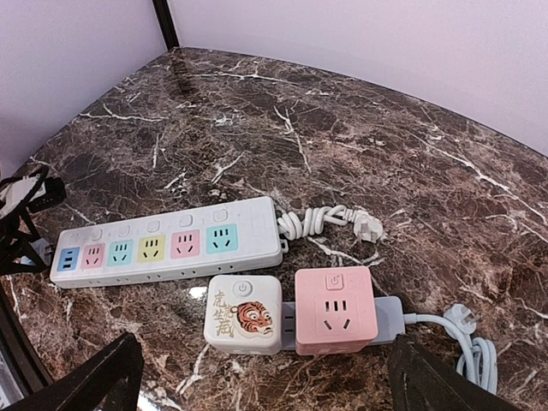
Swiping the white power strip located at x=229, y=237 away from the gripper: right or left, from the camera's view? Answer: Left
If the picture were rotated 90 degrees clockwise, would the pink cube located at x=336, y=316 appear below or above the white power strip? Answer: Below
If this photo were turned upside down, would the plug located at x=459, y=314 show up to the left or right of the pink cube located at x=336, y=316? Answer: Left
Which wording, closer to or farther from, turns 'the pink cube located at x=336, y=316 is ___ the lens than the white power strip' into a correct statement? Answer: Closer to
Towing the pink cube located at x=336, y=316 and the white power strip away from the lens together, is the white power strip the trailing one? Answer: No
